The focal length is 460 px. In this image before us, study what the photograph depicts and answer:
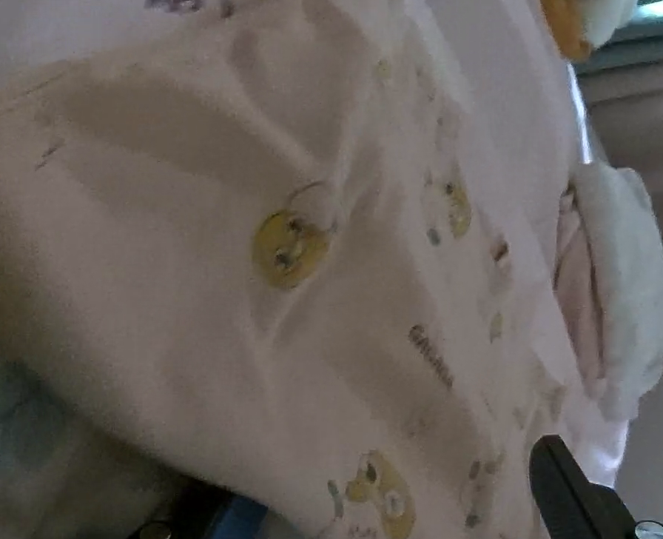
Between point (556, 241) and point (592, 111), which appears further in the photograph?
point (592, 111)

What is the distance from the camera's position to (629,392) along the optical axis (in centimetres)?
41.9

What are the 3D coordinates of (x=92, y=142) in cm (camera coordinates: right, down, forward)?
(-4.8, -2.6, 7.9)

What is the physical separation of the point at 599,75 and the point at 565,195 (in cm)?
82.7

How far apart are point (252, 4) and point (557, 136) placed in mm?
373

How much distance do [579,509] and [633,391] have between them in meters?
0.463

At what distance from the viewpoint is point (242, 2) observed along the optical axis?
13.4 centimetres

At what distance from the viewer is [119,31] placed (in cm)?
9.5

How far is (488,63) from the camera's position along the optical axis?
0.348 meters

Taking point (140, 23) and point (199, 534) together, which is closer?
point (199, 534)

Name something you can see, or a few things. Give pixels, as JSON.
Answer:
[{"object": "small cream garment", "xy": [232, 261]}]

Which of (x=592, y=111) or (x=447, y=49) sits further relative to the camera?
(x=592, y=111)

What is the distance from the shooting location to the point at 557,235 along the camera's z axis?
0.429 meters

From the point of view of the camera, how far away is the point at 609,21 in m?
0.475

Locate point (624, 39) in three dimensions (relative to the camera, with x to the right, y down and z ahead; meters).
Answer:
(0.708, -0.622, 0.886)

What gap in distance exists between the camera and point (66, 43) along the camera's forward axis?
0.082 m

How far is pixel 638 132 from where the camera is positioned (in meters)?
1.039

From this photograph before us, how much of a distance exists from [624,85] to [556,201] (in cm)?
87.1
